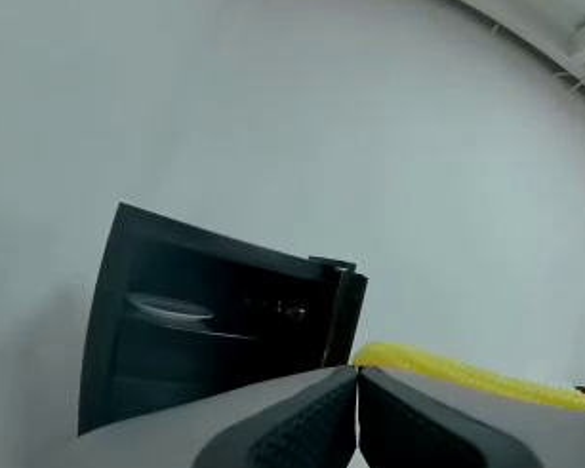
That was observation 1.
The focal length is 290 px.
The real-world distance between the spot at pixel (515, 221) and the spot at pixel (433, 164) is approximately 1.9 ft.
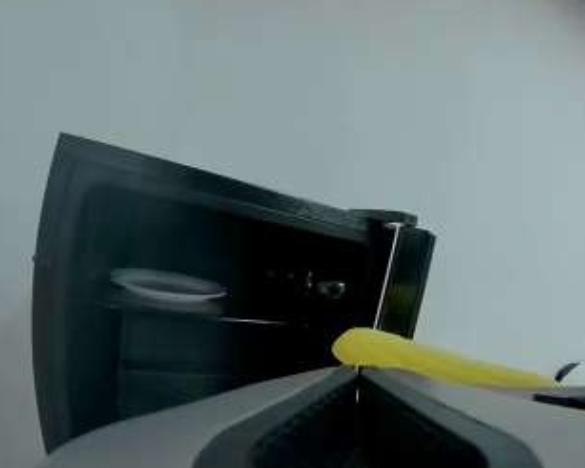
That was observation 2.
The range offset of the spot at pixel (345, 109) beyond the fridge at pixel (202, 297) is 1.7 ft.
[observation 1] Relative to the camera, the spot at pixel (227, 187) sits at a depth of 3.7 ft.
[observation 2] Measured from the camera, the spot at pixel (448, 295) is 3.1 ft away.
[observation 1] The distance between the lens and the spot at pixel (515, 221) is 4.0 ft.
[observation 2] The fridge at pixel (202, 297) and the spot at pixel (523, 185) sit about 3.9 ft from each other.
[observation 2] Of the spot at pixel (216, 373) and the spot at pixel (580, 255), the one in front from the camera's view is the spot at pixel (216, 373).
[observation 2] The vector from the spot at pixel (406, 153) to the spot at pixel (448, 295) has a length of 1.8 ft.
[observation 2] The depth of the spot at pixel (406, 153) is 3.1 ft.
